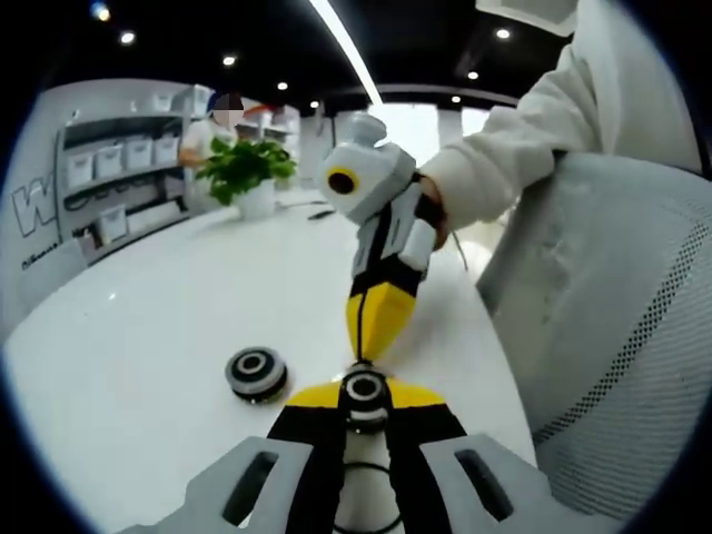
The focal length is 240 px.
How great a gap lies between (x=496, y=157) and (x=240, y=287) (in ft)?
1.12

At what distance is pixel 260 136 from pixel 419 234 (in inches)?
148.83

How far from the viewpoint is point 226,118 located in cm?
113.6

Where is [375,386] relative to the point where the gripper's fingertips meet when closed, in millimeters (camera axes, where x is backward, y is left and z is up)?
(-9, -5, -7)

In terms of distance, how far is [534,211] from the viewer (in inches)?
8.48

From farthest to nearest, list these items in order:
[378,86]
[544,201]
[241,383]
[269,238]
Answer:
[378,86] > [269,238] > [544,201] > [241,383]

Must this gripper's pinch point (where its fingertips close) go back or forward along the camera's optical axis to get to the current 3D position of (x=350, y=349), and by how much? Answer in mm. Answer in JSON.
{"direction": "forward", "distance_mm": 64}

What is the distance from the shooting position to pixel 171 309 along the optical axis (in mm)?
226

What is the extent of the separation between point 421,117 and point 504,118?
5354 mm

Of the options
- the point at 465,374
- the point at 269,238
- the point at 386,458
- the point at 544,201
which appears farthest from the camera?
the point at 269,238

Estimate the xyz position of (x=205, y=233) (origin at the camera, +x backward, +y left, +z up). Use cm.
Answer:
(-61.2, 48.3, 12.2)

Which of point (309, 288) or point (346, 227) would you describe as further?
point (346, 227)

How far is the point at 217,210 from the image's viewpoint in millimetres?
1146

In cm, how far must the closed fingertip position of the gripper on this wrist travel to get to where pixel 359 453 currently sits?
4.2

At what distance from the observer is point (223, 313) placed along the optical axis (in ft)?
0.74

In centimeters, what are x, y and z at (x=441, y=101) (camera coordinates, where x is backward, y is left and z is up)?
(-404.7, -177.8, 380.2)

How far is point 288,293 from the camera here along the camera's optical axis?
0.26 m

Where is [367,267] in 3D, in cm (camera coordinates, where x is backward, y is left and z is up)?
(-17.5, -0.5, 0.4)

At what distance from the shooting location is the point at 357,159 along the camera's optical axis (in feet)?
0.53

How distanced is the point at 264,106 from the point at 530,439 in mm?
4648

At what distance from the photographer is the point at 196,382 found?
0.14 metres

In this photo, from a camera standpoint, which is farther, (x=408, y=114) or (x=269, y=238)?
(x=408, y=114)

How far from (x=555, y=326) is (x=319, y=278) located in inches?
10.74

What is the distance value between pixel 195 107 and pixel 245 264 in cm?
269.3

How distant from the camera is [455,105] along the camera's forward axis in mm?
4022

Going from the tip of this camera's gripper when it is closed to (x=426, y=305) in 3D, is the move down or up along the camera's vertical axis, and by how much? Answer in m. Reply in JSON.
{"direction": "up", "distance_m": 0.025}

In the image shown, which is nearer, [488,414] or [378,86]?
[488,414]
